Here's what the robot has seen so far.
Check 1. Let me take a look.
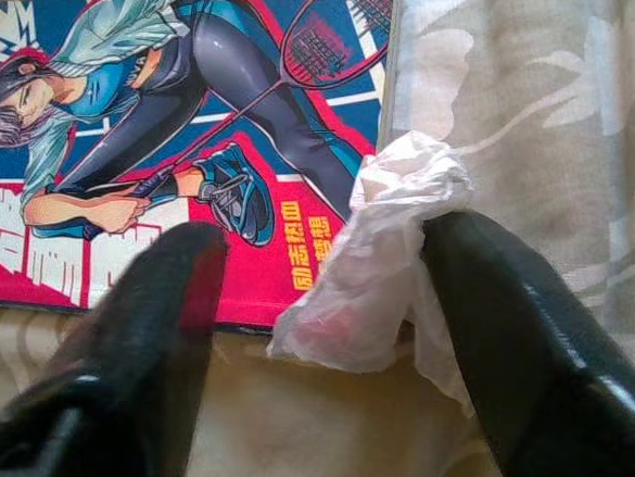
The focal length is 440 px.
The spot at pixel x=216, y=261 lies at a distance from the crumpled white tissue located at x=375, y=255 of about 3.5 centimeters.
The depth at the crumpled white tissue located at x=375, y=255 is 10.0 centimeters.
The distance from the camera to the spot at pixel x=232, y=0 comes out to 16.8 centimeters.
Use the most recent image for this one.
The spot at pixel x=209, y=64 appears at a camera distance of 16.4 centimeters.
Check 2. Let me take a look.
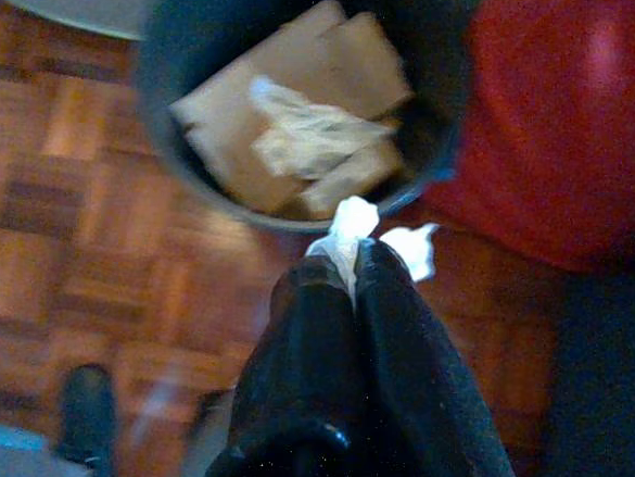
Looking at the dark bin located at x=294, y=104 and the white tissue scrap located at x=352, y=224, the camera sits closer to the white tissue scrap.
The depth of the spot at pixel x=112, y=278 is 63.4 centimeters.
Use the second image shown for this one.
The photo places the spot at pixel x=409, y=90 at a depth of 47.3 centimeters.
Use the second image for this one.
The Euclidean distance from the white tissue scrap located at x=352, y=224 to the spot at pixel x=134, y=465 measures 67.1 centimeters.
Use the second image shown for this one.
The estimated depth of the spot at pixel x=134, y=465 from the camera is 62.5 centimeters.
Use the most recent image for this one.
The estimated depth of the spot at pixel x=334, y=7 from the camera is 47.2 centimeters.
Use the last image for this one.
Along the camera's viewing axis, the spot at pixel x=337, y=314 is 6.6 centimeters out.
